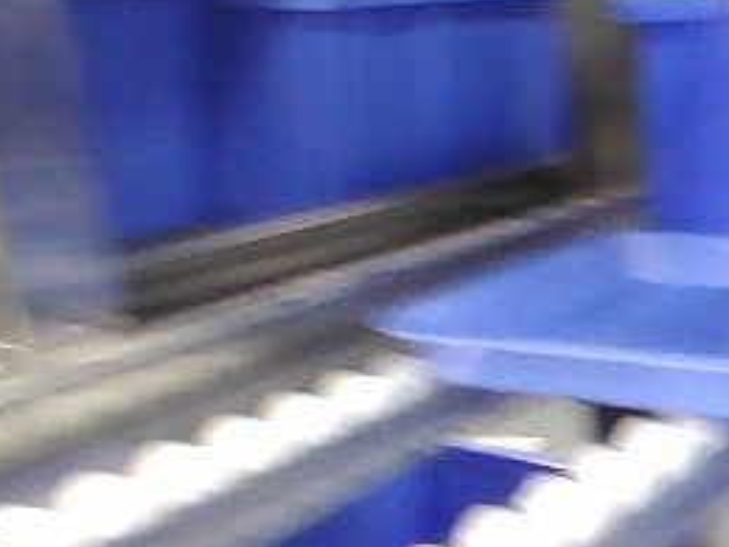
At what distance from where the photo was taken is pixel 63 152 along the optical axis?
24.74 inches

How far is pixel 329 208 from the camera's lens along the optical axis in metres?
0.94

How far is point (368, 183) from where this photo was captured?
968 millimetres

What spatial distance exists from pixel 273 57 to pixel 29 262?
13.90 inches

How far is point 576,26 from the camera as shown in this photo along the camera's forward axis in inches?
41.87

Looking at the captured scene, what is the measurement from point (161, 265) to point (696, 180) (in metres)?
0.32

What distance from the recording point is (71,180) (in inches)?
25.04

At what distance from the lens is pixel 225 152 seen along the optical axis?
0.98m

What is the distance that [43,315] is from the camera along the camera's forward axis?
63.3cm

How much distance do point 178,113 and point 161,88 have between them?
22 mm

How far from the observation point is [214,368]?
66.3cm

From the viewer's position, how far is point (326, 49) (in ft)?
3.03

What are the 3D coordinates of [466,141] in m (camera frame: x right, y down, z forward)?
(0.076, -0.099, 1.035)

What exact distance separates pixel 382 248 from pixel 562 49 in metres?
0.25

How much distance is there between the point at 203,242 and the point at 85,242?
22.7 cm

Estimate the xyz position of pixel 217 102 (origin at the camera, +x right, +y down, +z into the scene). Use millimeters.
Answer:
(-98, -116, 970)

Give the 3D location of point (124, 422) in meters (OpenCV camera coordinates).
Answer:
(-0.101, 0.064, 0.618)
